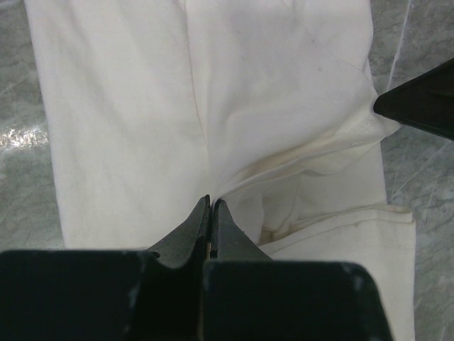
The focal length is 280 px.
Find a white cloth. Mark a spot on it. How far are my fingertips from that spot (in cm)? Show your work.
Where the fingertips would meet: at (214, 205), depth ≈ 14.9 cm
White cloth: at (238, 101), depth ≈ 18.7 cm
Forward = object depth - fingertip depth = 18.7 - 14.9 = 3.8 cm
Right of the fingertips ≈ 1.4 cm
Down from the fingertips ≈ -6.6 cm
Straight-line distance = sqrt(forward^2 + right^2 + down^2) = sqrt(3.8^2 + 1.4^2 + (-6.6)^2) = 7.7 cm
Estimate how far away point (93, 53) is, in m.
0.18
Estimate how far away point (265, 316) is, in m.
0.03
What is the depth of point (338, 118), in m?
0.20
